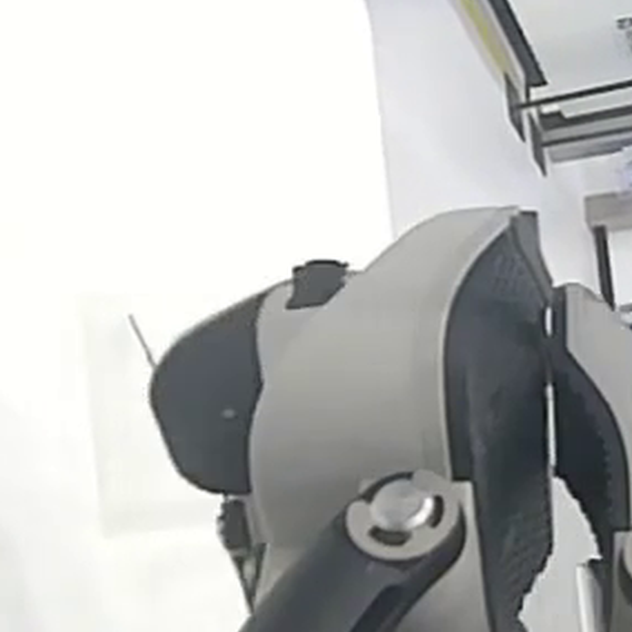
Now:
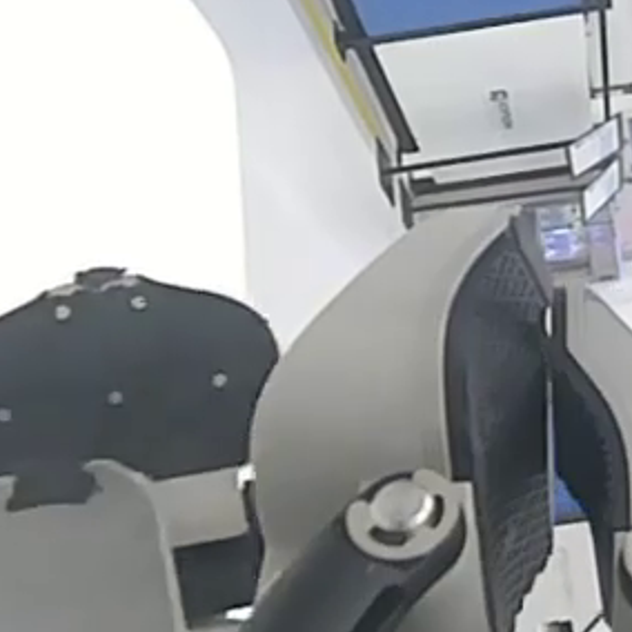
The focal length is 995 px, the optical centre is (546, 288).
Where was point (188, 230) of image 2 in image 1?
[334, 182]
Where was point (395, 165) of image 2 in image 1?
[524, 101]
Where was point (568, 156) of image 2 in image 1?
out of view
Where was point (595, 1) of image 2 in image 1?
out of view
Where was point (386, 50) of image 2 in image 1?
out of view
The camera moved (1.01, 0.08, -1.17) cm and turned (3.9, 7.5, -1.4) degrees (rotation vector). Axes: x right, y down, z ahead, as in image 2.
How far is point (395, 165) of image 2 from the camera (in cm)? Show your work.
In image 1: (524, 101)
Lens distortion: small
Corrected for the turn = (524, 101) rotated by (-3.9, -7.5, 1.4) degrees = (397, 167)
Disparity in x = 397 - 395 = 2 px, too small to triangulate
Depth ≈ 426.4 cm
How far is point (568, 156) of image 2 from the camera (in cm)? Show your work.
In image 1: out of view, so can't triangulate
Depth ≈ 436.0 cm
